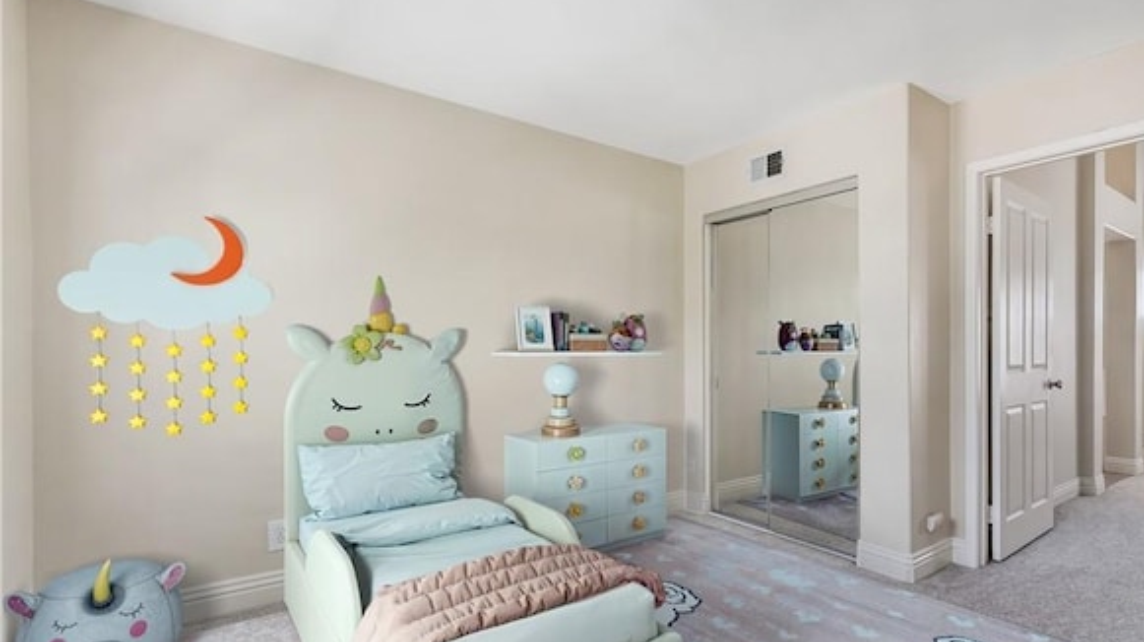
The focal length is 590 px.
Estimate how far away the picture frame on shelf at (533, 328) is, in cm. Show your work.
Edge pixels: (535, 305), (535, 351)
True span ≈ 26.4 cm
Span in the image = 351 - 305 = 46 px
Distance = focal length * true span / span in the image = 590 * 26.4 / 46 = 338.6 cm
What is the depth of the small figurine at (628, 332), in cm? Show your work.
Edge pixels: (608, 336), (647, 336)
True span ≈ 25.0 cm
Span in the image = 647 - 608 = 39 px
Distance = focal length * true span / span in the image = 590 * 25.0 / 39 = 378.2 cm
